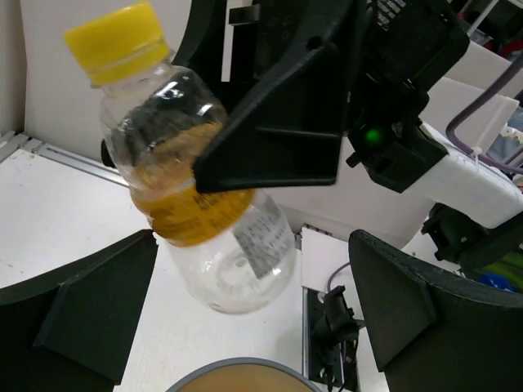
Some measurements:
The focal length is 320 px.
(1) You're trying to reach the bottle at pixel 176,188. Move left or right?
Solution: Left.
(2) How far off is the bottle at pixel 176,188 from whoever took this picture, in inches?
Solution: 4.6 in.
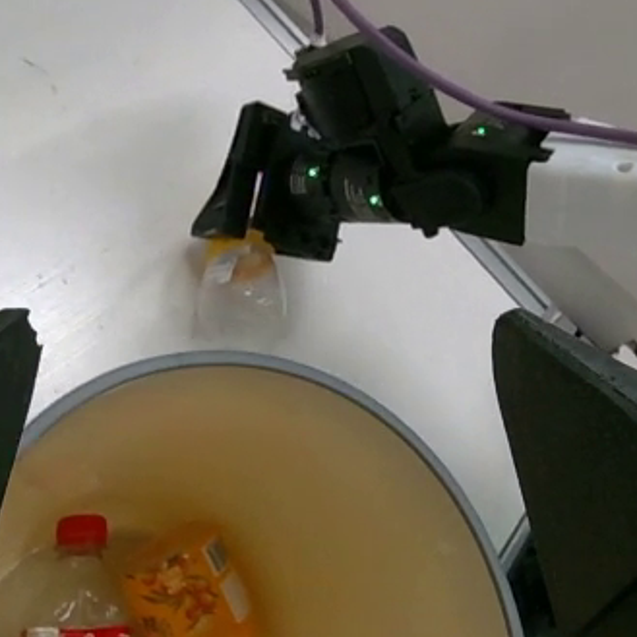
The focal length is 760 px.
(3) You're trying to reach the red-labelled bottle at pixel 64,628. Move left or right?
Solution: Left.
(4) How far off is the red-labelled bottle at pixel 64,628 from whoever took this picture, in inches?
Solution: 15.9 in.
